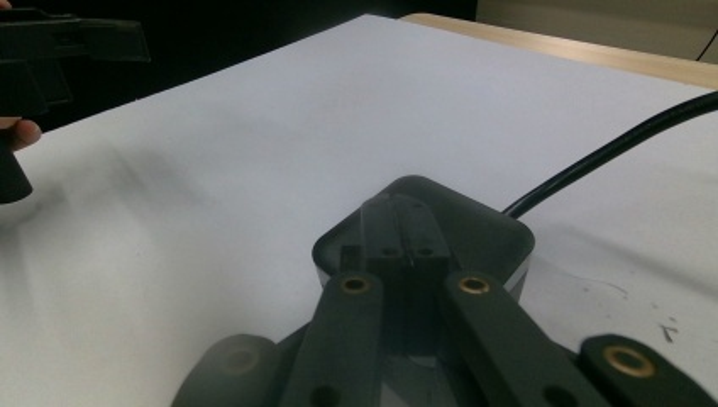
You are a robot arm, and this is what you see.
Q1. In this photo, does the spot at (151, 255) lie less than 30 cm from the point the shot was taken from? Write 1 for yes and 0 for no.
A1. 1

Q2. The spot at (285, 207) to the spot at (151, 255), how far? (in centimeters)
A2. 8.4

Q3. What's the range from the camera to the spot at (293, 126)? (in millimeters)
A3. 318

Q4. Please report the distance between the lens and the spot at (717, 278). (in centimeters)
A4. 16.3

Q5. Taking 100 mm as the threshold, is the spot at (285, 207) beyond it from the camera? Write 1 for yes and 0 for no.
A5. 1

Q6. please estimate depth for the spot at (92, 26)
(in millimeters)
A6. 229

